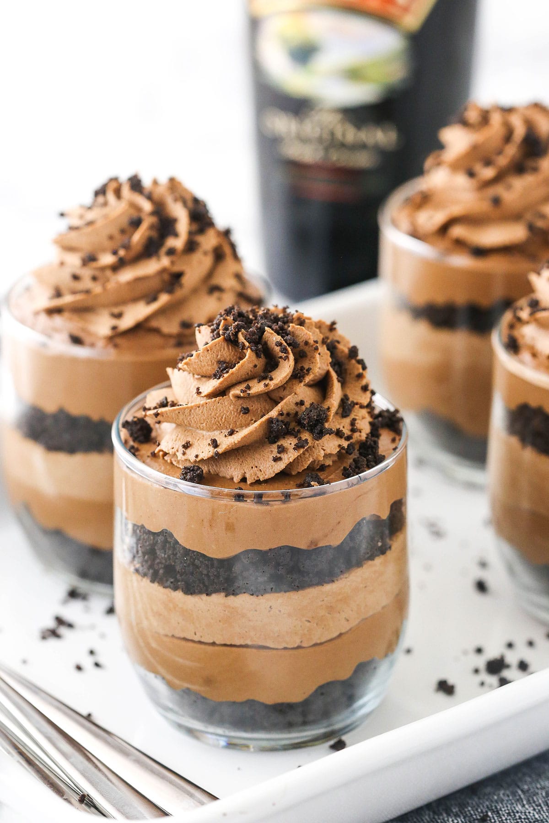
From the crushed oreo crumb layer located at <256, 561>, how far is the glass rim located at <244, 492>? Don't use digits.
Seventeen millimetres.
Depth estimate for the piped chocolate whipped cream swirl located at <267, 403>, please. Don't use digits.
Three hundred eighty-two millimetres.
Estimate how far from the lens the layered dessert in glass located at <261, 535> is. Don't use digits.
Three hundred sixty-four millimetres.
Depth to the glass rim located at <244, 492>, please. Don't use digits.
Three hundred sixty-two millimetres.
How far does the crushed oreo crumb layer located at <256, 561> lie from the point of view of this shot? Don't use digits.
Three hundred sixty-seven millimetres.
